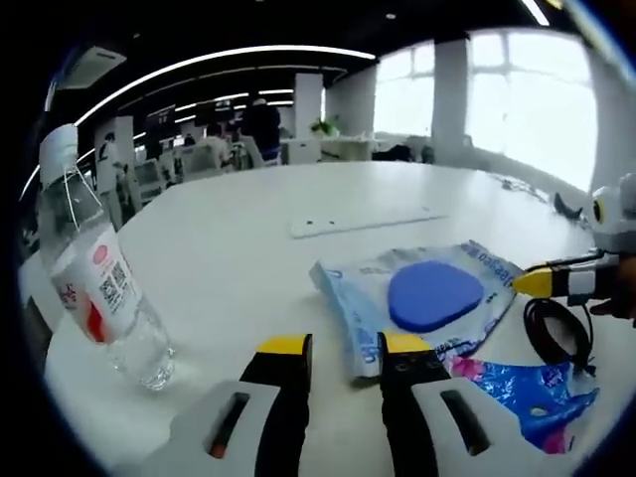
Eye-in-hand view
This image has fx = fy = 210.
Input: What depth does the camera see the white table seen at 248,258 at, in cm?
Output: I'd say 23.4 cm.
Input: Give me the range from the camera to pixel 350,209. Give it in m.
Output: 0.371 m.
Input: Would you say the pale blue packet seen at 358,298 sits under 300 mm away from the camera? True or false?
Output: True
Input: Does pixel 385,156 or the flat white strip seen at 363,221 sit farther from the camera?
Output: Pixel 385,156 is further away.
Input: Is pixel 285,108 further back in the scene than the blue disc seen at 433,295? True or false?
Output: True
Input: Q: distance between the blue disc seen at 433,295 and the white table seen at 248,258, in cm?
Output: approx 20.3 cm
